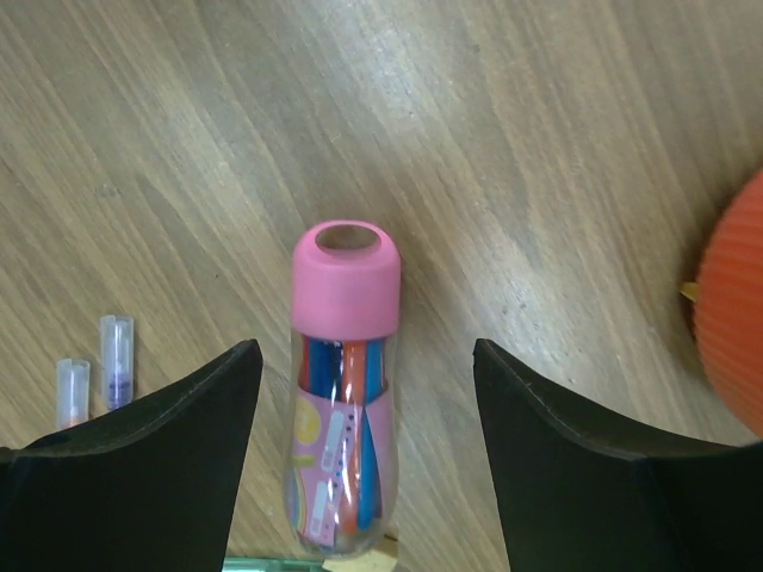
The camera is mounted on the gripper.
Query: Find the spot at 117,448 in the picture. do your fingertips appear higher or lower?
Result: higher
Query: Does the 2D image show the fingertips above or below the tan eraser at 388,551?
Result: above
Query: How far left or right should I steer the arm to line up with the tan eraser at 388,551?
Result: 8 millimeters right
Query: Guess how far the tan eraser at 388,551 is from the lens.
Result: about 237 millimeters
